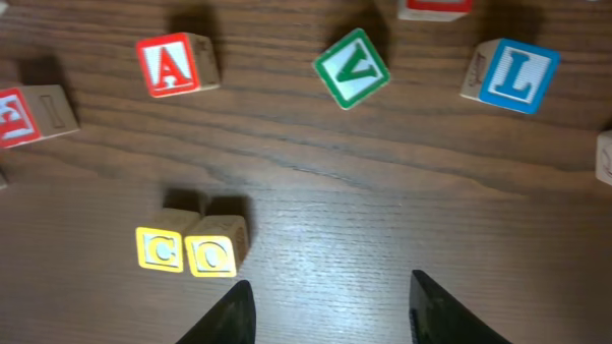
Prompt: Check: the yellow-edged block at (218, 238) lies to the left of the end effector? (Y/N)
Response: Y

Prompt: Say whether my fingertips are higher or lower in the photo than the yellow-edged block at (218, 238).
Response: lower

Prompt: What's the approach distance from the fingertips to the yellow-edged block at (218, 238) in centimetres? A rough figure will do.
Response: 10 centimetres

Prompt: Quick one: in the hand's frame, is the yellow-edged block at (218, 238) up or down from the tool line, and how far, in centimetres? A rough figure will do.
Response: 4 centimetres down

